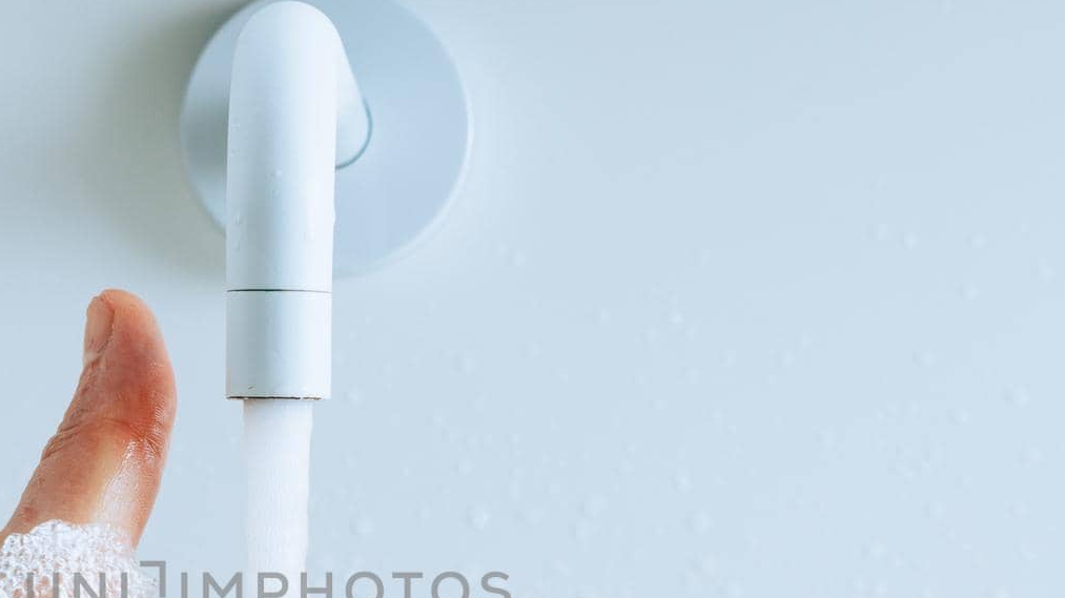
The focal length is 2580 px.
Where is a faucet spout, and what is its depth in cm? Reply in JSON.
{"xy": [286, 199], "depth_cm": 46.8}
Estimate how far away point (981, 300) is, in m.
0.604
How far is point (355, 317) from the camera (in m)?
0.606
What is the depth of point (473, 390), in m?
0.607
